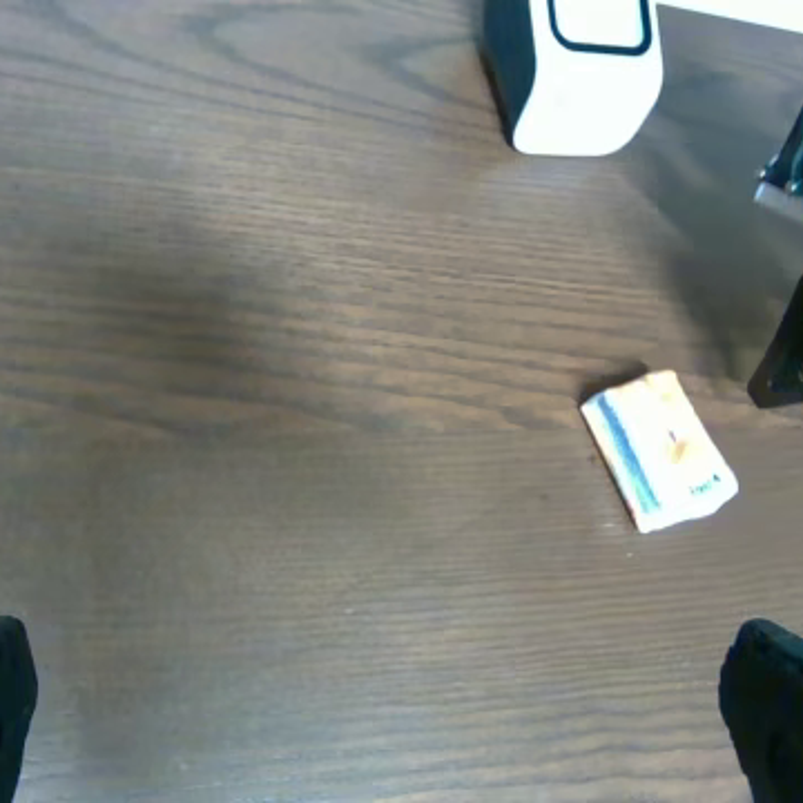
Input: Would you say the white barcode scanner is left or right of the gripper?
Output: right
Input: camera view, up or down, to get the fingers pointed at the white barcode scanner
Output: up
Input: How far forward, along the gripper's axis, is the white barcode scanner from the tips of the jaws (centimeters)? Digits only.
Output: 38.0
